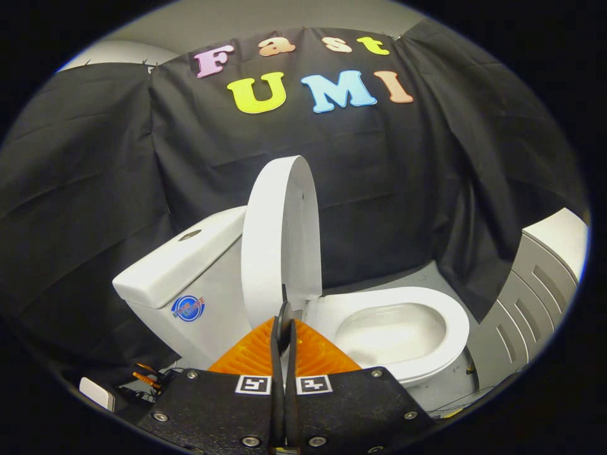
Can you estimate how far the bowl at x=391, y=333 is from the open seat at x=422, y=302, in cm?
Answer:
12.5 cm
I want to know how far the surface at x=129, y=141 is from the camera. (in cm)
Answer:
69.7 cm
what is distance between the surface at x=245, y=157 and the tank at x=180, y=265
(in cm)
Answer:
91.7 cm
